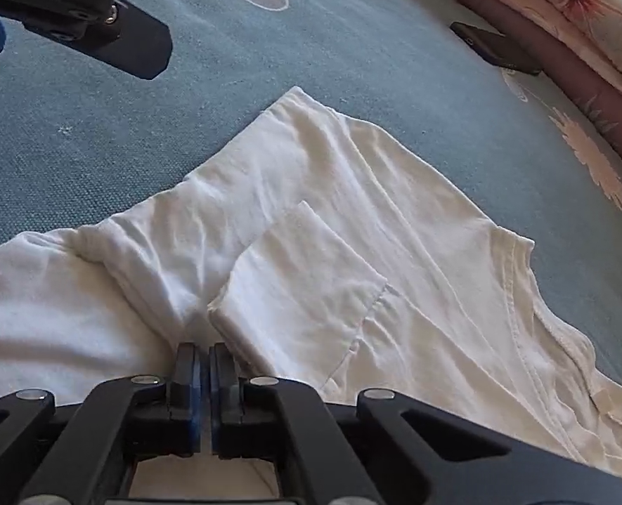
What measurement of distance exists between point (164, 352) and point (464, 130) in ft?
1.013

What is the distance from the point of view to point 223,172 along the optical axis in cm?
21.9

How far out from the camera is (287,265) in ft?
0.665

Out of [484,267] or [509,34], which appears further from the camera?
[509,34]

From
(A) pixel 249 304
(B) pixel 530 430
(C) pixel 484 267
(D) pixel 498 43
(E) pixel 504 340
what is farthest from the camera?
(D) pixel 498 43

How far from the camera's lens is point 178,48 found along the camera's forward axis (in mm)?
279

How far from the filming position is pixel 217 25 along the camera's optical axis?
1.042ft

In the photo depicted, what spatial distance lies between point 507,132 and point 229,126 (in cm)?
28.9

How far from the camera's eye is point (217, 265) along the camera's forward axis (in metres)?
0.186

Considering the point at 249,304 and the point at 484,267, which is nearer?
the point at 249,304

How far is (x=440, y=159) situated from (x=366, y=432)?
0.276m

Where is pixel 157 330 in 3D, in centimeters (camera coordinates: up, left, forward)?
(-2.5, 4.9, 16.2)

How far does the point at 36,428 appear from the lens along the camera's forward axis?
0.073m

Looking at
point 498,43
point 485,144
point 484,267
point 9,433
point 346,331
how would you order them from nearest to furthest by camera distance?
point 9,433, point 346,331, point 484,267, point 485,144, point 498,43

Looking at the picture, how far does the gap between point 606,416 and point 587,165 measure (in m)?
0.337

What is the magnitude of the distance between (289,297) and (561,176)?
363 mm

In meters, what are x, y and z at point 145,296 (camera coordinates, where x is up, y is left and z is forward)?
(-0.014, 0.053, 0.164)

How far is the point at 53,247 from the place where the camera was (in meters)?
0.162

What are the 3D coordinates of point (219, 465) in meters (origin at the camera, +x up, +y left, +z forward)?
(-0.061, 0.024, 0.141)

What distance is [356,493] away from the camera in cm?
6.3

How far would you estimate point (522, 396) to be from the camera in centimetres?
23.7

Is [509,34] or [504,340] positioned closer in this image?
[504,340]

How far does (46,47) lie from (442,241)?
23.1cm
